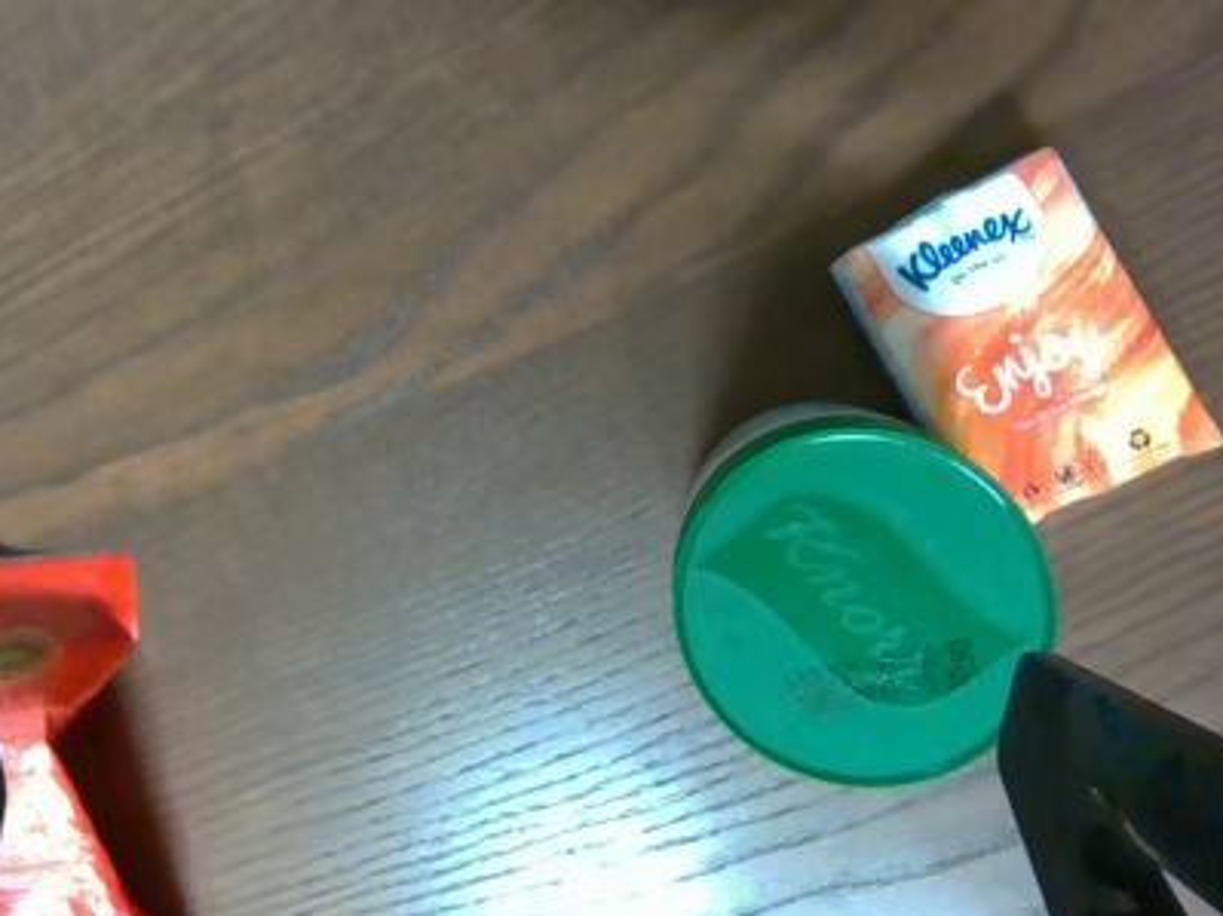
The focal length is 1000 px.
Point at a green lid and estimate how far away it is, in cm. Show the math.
Location: (862, 571)
Edges: (763, 752), (945, 451)
Apparent span = sqrt((945 - 763)^2 + (752 - 451)^2) = 352 px
Actual span ≈ 6.2 cm
Distance from the camera = focal length * actual span / apparent span = 1000 * 6.2 / 352 = 17.6 cm
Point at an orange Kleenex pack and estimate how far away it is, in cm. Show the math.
Location: (991, 295)
Edges: (937, 200), (1106, 488)
Apparent span = sqrt((1106 - 937)^2 + (488 - 200)^2) = 334 px
Actual span ≈ 7.2 cm
Distance from the camera = focal length * actual span / apparent span = 1000 * 7.2 / 334 = 21.6 cm
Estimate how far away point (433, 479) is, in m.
0.281
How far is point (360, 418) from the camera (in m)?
0.286
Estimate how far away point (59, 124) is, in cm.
30.7
